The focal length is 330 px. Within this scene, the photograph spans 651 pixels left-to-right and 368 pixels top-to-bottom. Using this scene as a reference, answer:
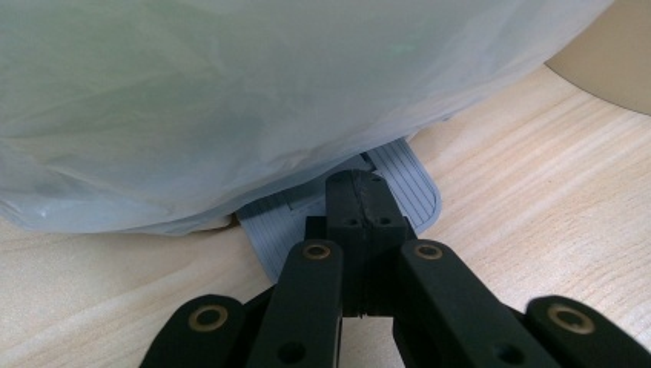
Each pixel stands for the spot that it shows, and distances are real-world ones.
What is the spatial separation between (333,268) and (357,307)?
0.066 ft

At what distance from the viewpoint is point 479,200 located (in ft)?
0.446

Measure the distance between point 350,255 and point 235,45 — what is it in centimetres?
5.2

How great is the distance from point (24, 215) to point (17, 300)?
61mm

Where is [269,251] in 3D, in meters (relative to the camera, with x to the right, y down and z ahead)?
(-0.017, 0.021, 0.104)

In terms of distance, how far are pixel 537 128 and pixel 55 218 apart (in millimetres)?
185

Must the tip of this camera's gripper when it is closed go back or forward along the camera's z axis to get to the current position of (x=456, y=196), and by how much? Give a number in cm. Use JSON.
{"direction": "forward", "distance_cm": 2.3}

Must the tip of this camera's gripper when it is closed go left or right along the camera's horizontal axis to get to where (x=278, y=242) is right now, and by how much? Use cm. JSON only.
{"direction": "left", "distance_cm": 2.4}

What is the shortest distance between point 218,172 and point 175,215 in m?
0.021

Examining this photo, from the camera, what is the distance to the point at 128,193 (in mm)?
73

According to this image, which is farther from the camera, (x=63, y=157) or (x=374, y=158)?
(x=374, y=158)

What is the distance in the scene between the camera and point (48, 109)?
0.165 ft

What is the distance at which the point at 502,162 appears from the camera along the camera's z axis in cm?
14.6

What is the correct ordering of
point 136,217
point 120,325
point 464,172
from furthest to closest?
1. point 464,172
2. point 120,325
3. point 136,217

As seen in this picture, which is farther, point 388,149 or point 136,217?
point 388,149

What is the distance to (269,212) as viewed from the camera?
122 millimetres

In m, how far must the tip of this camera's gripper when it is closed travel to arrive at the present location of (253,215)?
0.039

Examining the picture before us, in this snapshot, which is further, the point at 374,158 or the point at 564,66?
the point at 564,66

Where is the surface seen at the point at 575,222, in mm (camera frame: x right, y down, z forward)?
(99, 15, 131)

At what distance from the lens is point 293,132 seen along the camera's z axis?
0.069m

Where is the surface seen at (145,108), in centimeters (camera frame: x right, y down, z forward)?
(-3.0, -1.3, 5.4)

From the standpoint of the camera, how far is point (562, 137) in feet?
0.506

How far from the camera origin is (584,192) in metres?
0.139

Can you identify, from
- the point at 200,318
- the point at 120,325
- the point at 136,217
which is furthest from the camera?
the point at 120,325

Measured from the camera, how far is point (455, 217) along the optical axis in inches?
5.20

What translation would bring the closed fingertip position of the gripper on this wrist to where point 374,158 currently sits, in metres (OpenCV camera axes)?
(0.009, -0.018, 0.018)

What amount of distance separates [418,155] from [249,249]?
82 mm
